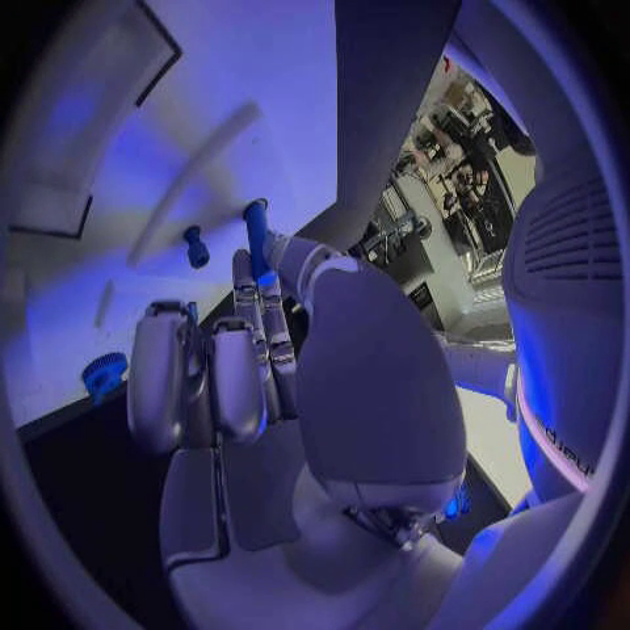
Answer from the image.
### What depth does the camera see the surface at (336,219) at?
That's 10.9 inches.

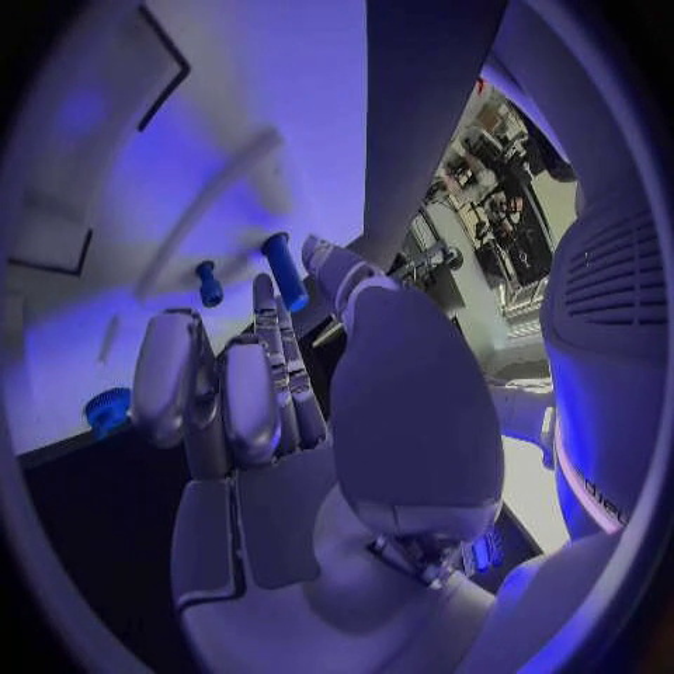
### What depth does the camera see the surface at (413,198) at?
That's 8.2 inches.

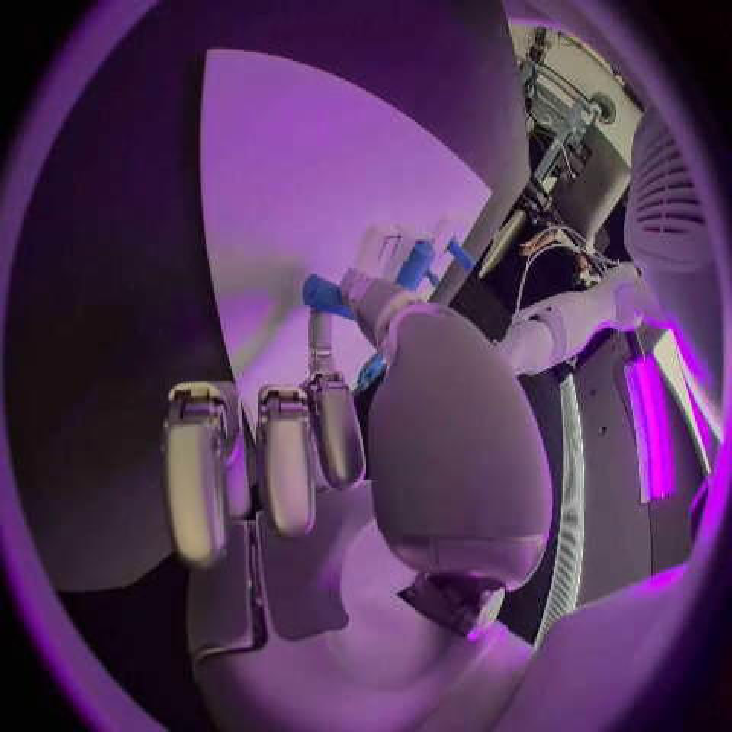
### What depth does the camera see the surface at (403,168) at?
That's 4.3 inches.

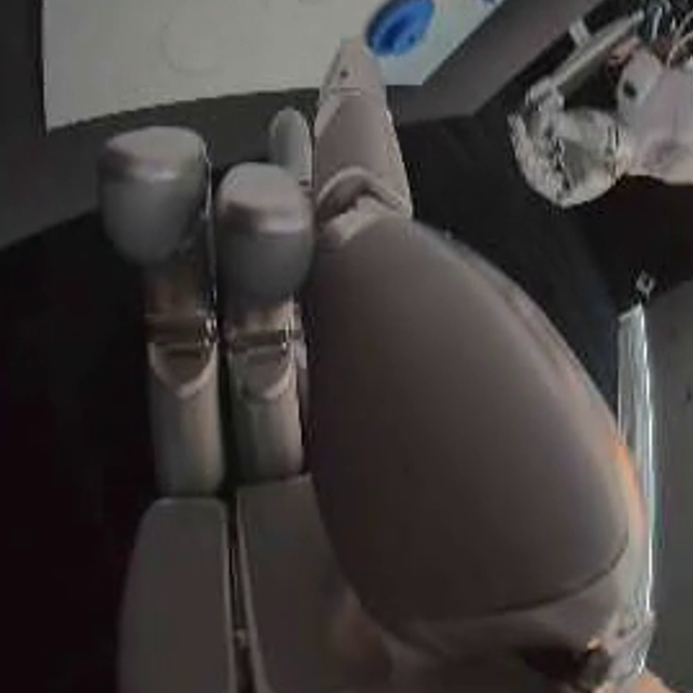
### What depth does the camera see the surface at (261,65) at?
That's 7.8 inches.

